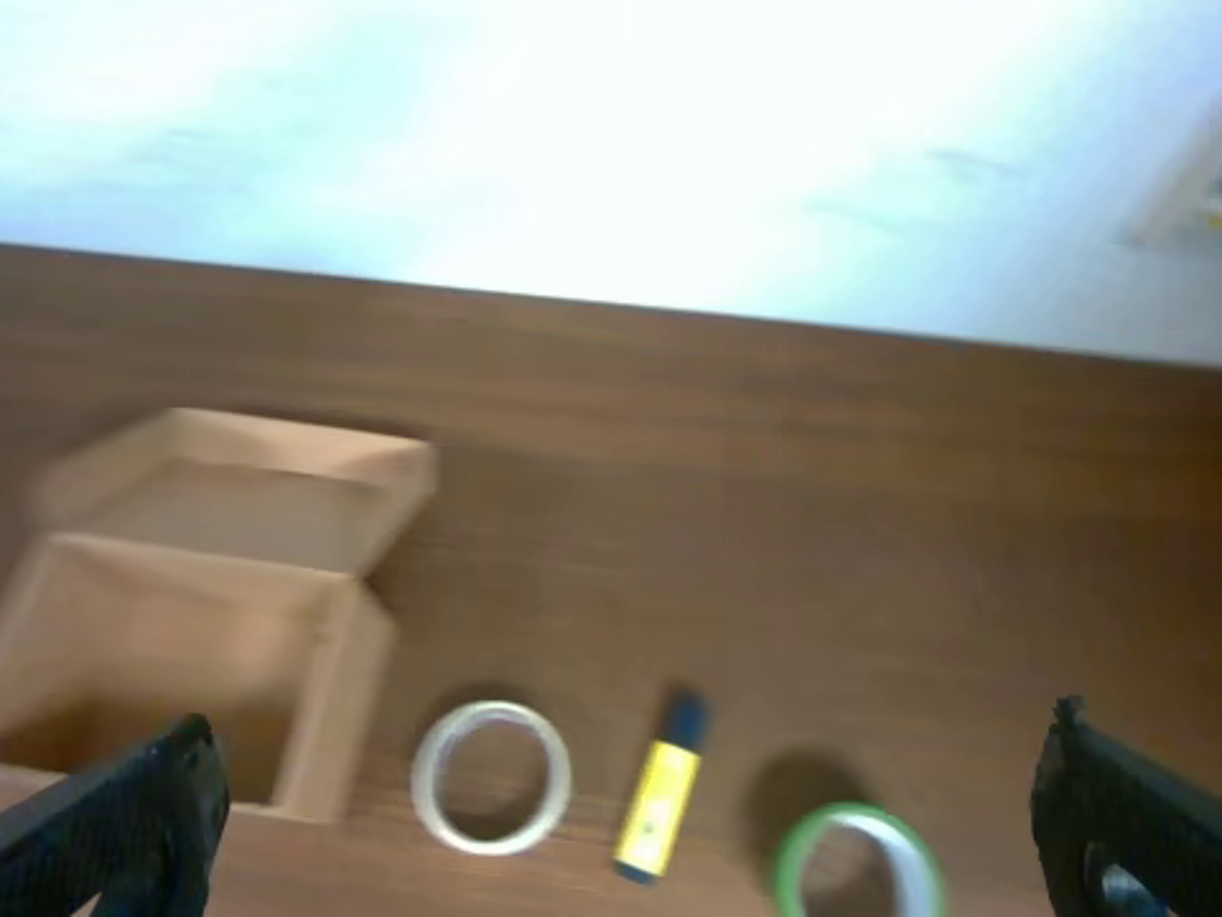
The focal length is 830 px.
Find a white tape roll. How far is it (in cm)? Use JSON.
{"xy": [495, 711], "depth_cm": 53.9}
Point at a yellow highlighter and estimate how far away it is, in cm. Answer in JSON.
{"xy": [675, 750], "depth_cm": 53.0}
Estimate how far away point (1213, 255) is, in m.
0.593
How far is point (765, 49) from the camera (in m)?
0.490
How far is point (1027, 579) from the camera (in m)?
0.610
